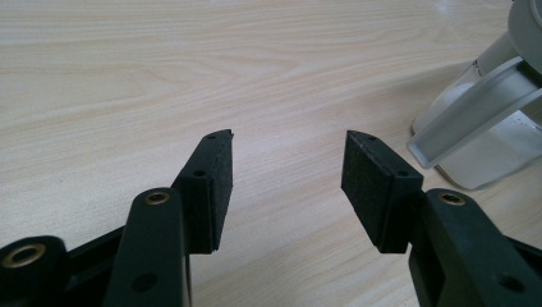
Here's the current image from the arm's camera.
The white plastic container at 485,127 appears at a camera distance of 14.6 cm.
